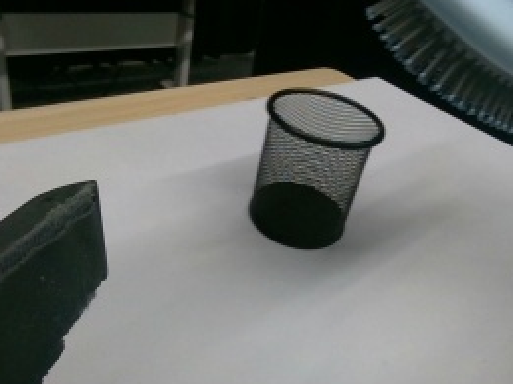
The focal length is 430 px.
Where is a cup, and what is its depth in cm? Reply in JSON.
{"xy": [317, 192], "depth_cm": 31.5}
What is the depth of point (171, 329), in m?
0.26
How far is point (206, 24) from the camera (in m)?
2.10
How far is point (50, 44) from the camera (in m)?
1.57
